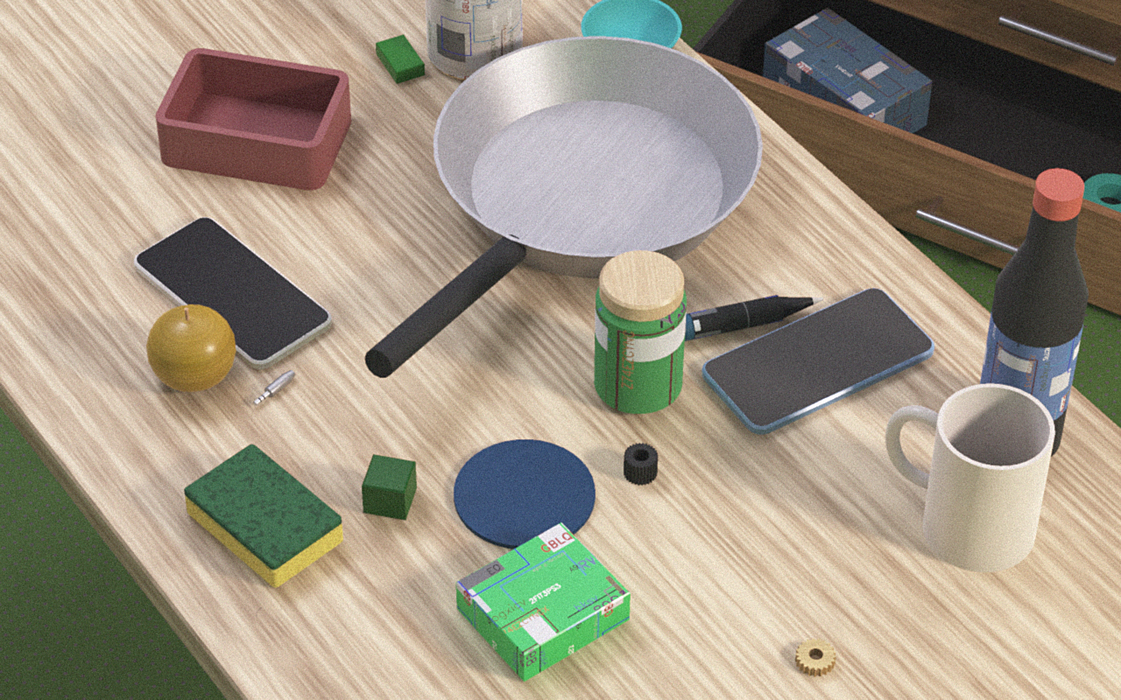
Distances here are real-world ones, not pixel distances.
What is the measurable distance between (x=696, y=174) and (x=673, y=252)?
4.37 inches

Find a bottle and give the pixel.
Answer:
(1041, 302)

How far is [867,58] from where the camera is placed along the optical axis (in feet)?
10.22

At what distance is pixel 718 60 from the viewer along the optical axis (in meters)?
3.02

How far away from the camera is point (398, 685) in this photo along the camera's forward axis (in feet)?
6.03

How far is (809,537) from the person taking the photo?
1925 millimetres

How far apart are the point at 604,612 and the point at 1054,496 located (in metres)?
0.33

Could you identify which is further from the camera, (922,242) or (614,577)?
(922,242)

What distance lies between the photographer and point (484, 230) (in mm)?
2091

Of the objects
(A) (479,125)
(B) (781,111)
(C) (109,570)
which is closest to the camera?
(A) (479,125)

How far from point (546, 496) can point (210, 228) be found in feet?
1.15

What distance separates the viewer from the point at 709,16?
3.29 meters

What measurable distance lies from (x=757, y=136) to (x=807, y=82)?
0.99m

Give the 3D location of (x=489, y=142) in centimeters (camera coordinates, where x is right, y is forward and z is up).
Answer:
(-5.3, 218.8, 15.6)

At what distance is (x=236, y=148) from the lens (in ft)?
7.03

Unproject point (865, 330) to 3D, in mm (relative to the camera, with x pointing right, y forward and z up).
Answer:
(214, 2046, 14)

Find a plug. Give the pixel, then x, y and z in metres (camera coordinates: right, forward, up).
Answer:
(276, 386), at (-0.195, 2.008, -0.025)

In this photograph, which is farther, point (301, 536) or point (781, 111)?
point (781, 111)

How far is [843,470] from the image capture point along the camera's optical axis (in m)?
1.97
